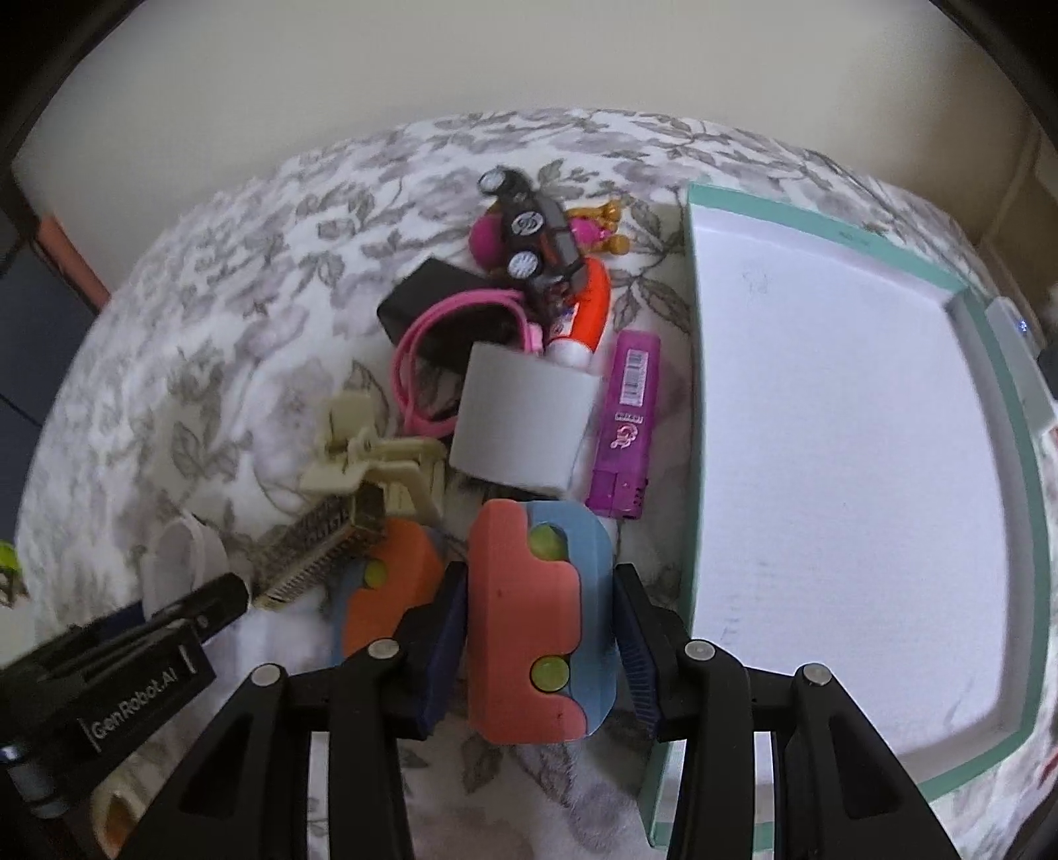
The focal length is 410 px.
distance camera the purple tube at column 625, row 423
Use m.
0.148
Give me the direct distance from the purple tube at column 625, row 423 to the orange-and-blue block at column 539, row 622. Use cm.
7.9
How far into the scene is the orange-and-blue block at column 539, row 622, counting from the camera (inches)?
4.2
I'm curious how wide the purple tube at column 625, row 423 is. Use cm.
2.0
